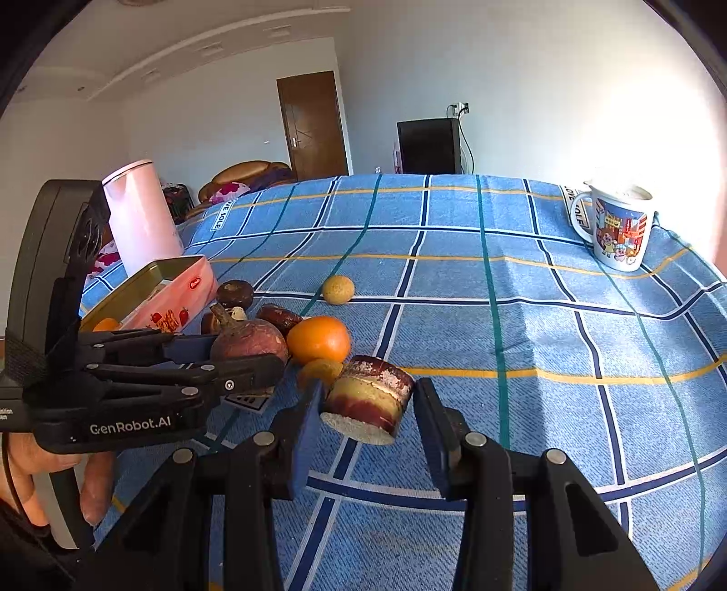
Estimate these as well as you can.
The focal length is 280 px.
The spot at pixel [378, 158] lies at roughly 116.2 inches from the camera.
The spot at pixel [405, 494] lies at roughly 4.3 inches from the camera.
The spot at pixel [417, 130] lies at roughly 62.9 inches from the camera.
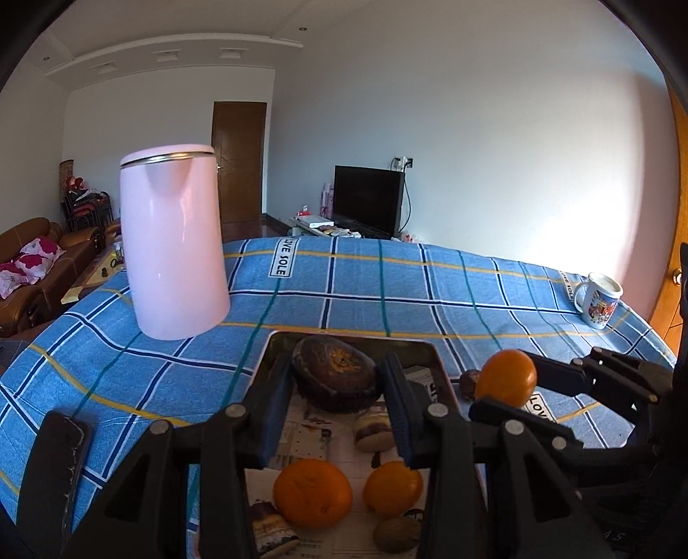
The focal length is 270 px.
The spot at pixel [438, 125] lies at roughly 51.8 inches from the camera.
The spot at pixel [387, 366] lies at roughly 4.2 inches from the camera.
The spot at pixel [201, 323] lies at roughly 11.1 inches from the camera.
